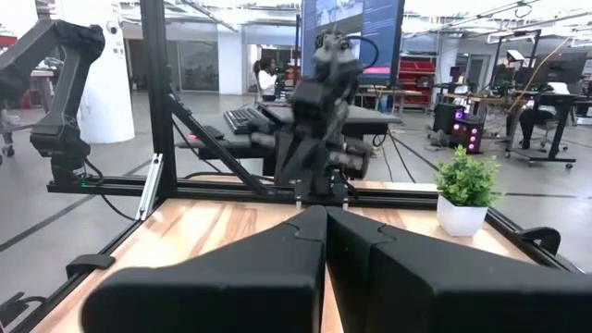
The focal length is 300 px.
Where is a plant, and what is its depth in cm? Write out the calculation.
Pixel: (465, 180)
Edges: (466, 205), (468, 156)
Size in the image = √((468 - 466)² + (205 - 156)²) = 49 px
Real size ≈ 9.2 cm
Distance from the camera = focal length × real size / size in the image = 300 × 9.2 / 49 = 56.3 cm
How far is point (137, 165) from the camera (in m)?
3.090
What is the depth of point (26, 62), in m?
0.575
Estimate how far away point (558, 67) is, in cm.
343.7
